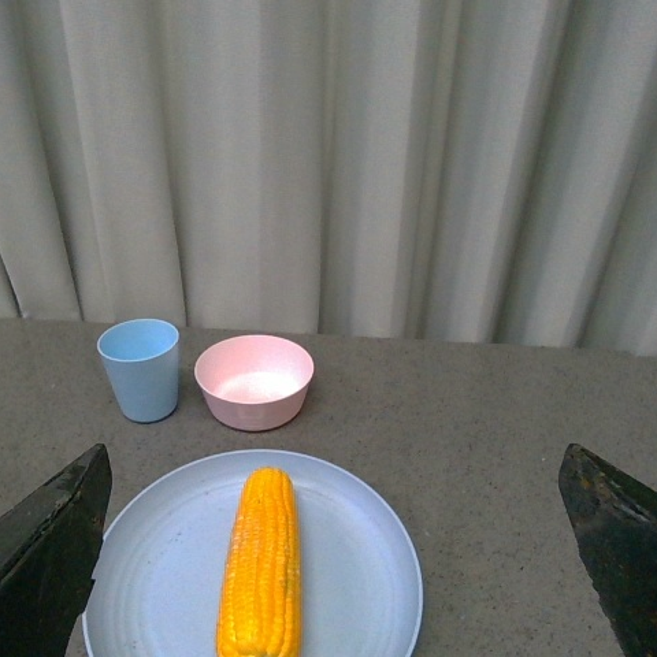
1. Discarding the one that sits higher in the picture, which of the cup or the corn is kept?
the corn
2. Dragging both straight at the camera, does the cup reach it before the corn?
no
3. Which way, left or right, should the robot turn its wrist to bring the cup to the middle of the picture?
left
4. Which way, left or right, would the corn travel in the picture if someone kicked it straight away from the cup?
right
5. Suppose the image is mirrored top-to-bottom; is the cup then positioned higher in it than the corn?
no
